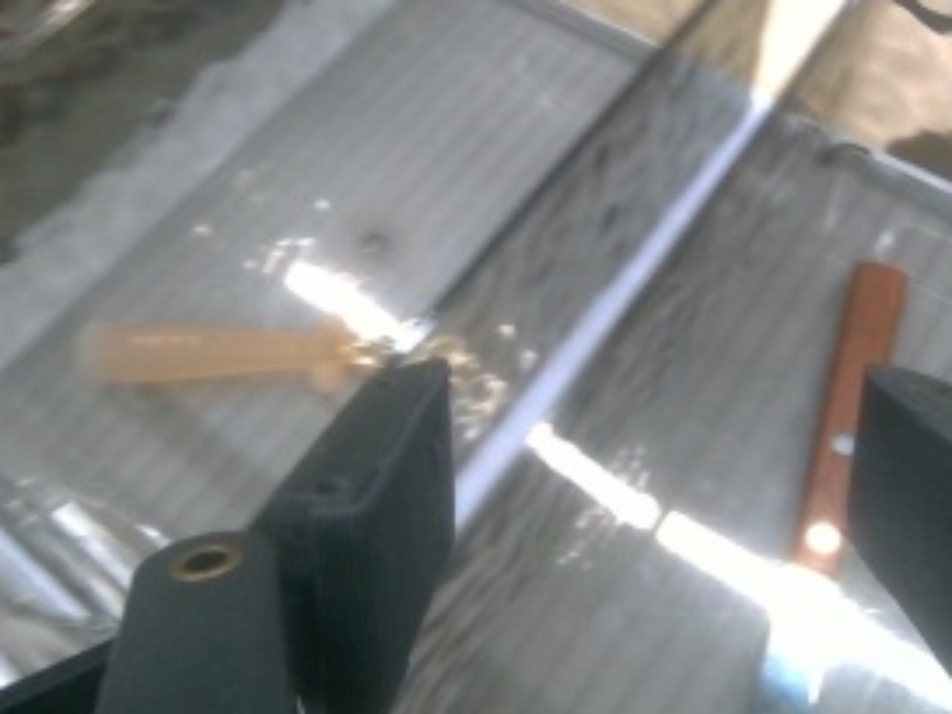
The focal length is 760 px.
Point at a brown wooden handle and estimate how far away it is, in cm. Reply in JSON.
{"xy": [876, 299], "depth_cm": 22.4}
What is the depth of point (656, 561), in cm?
21.2
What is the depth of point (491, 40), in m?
0.30
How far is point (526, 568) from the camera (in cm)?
19.3
